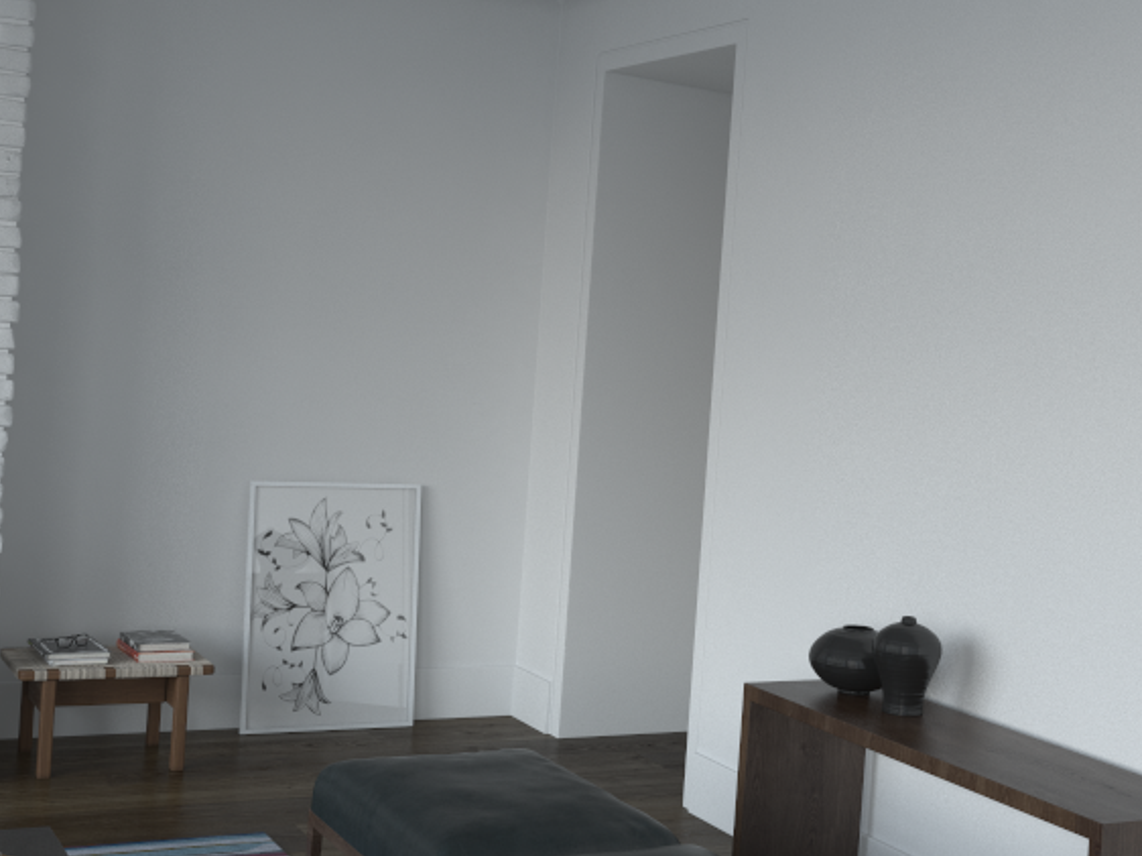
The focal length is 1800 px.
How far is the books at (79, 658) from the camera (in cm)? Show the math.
Edges: (40, 657), (109, 655)
Physical span ≈ 22.2 cm
Apparent span = sqrt((109 - 40)^2 + (657 - 655)^2) = 69 px
Depth = focal length * physical span / apparent span = 1800 * 22.2 / 69 = 579.1 cm
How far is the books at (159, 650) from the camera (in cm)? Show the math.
Edges: (115, 646), (193, 655)
Physical span ≈ 25.5 cm
Apparent span = sqrt((193 - 115)^2 + (655 - 646)^2) = 79 px
Depth = focal length * physical span / apparent span = 1800 * 25.5 / 79 = 581.0 cm
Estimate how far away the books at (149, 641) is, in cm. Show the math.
Edges: (118, 643), (188, 640)
Physical span ≈ 23.0 cm
Apparent span = sqrt((188 - 118)^2 + (643 - 640)^2) = 70 px
Depth = focal length * physical span / apparent span = 1800 * 23.0 / 70 = 591.4 cm
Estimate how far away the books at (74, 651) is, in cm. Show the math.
Edges: (31, 648), (107, 649)
Physical span ≈ 24.4 cm
Apparent span = sqrt((107 - 31)^2 + (649 - 648)^2) = 76 px
Depth = focal length * physical span / apparent span = 1800 * 24.4 / 76 = 577.9 cm
